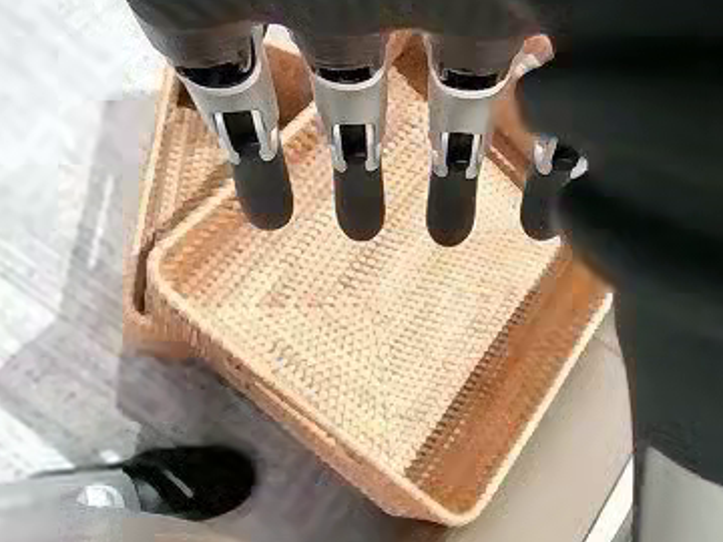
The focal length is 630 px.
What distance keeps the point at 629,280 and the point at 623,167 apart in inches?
0.43

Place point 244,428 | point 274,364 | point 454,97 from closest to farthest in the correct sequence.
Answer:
point 454,97, point 274,364, point 244,428

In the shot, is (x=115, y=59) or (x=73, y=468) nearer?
(x=73, y=468)

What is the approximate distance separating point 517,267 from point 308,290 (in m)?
0.205

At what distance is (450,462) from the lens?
0.473 metres

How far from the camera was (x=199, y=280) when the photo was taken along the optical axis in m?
0.477

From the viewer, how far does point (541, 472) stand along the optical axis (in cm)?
43.9

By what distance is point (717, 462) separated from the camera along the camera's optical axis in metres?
0.061

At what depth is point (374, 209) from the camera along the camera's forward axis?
0.193 meters

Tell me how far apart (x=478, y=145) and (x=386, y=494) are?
0.321m

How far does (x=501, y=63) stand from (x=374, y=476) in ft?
1.112

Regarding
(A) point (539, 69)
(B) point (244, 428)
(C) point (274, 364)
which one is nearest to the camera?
(A) point (539, 69)

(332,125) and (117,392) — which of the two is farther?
(117,392)

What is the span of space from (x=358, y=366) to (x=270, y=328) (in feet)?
0.255

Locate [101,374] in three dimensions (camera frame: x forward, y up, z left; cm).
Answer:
(55.5, -9.2, 22.7)

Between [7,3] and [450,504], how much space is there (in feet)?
1.897

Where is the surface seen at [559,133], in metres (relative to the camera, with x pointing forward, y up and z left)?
(0.066, 0.014, -0.020)

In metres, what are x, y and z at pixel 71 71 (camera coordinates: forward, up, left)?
(0.617, 0.177, 0.261)

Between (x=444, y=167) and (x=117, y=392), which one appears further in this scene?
(x=117, y=392)

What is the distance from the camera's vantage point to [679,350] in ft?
0.198

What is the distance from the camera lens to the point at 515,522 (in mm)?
422

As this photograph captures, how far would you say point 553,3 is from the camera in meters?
0.061

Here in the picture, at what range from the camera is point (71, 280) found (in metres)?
0.568
